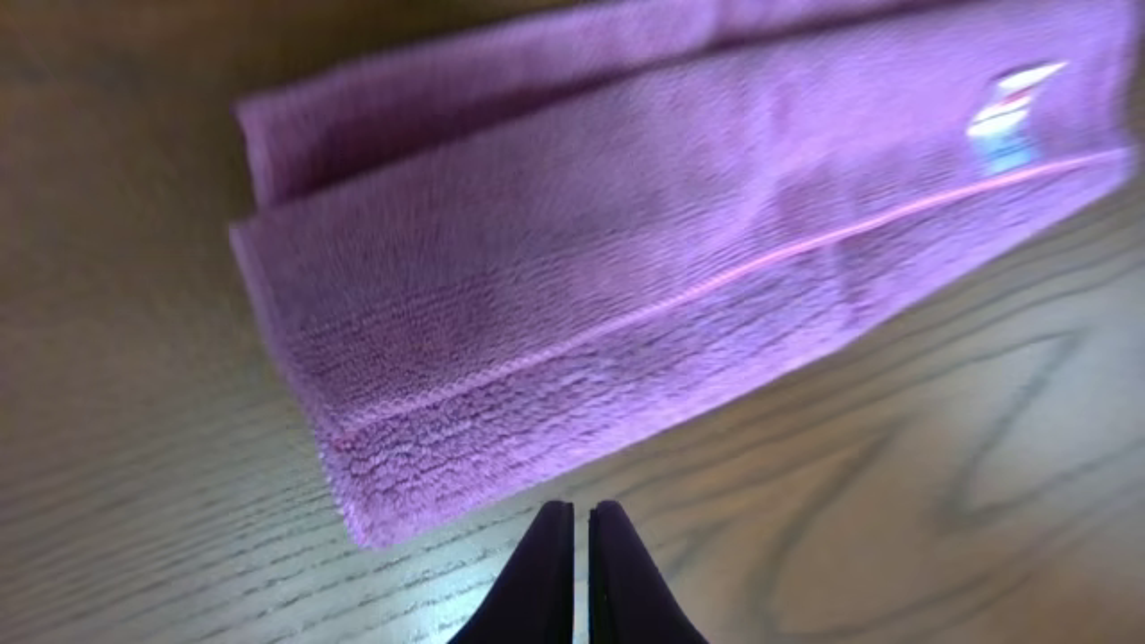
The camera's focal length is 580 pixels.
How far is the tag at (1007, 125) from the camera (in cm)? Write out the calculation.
True span ≈ 3.6 cm
Opposite edges: (993, 173), (1025, 68)
Span in the image = √((1025 − 993)² + (173 − 68)²) = 110 px
Distance = focal length × true span ÷ span in the image = 580 × 3.6 ÷ 110 = 19.0 cm
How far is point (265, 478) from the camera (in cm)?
15.7
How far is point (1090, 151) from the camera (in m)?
0.209
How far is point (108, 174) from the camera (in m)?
0.143
